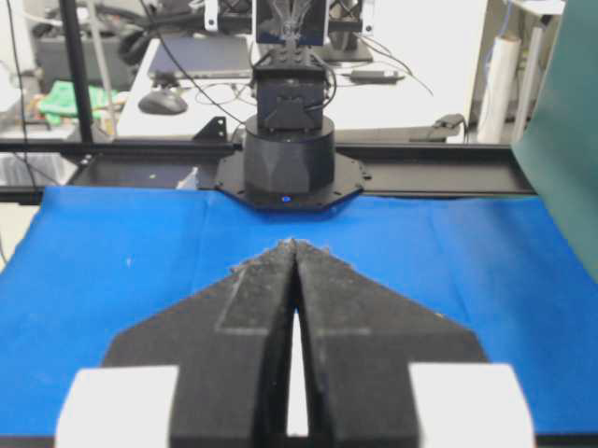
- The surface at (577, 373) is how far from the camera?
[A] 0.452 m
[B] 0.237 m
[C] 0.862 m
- [A] 0.452 m
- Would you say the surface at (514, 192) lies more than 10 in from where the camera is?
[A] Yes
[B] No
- [A] Yes
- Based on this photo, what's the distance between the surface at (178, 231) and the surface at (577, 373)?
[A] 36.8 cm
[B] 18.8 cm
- [A] 36.8 cm
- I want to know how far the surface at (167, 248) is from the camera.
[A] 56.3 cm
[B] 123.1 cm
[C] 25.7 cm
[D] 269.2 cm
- [A] 56.3 cm
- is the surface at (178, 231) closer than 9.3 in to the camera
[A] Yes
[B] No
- [B] No
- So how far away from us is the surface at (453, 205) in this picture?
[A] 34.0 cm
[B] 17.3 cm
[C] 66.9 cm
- [C] 66.9 cm
